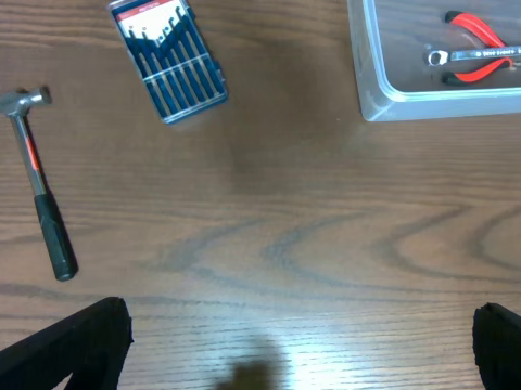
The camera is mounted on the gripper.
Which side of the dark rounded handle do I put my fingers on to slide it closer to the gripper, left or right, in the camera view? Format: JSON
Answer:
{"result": "left"}
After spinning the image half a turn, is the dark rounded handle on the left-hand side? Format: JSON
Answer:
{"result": "no"}
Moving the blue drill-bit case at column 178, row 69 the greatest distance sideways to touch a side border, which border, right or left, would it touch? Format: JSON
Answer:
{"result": "right"}
